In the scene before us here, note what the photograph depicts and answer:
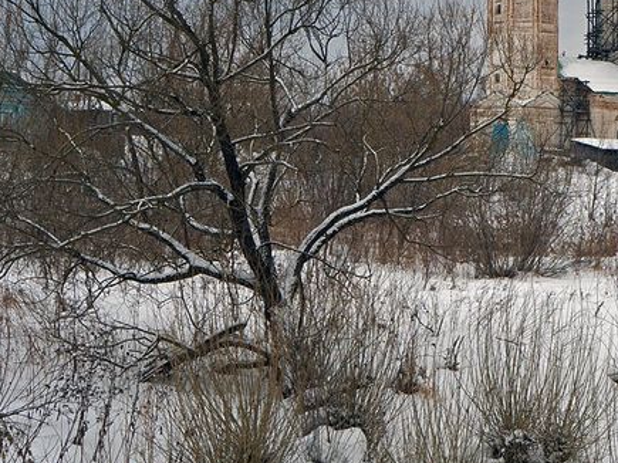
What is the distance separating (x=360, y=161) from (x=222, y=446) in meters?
6.52

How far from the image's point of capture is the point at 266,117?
38.6 feet

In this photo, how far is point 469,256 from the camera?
17071 millimetres

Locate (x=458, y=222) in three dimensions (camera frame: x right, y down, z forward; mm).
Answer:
(2623, -159, 17320)

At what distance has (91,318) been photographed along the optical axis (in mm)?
9148

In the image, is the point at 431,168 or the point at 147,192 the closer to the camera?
the point at 147,192

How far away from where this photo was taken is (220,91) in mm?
9767

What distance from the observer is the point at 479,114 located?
14015 millimetres

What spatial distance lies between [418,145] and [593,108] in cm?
4327

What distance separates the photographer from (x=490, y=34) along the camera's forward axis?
12.5 m

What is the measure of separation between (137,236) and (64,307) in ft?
8.96

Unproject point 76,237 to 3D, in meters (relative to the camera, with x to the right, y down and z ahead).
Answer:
(-2.03, 0.05, 8.90)

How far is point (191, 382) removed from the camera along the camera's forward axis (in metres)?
6.84

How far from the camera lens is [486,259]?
1691 centimetres

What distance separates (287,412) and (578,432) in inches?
79.3

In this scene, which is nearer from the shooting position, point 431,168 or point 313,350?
point 313,350

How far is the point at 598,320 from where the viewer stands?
10662 mm

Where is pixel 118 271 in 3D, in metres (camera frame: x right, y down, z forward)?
(-1.72, 0.36, 9.26)

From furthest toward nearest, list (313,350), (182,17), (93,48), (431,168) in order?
(431,168), (93,48), (182,17), (313,350)

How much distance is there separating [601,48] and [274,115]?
5123 centimetres

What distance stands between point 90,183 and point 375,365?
3211 millimetres

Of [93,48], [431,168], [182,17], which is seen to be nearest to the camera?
[182,17]

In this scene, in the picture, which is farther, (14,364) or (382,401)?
(14,364)
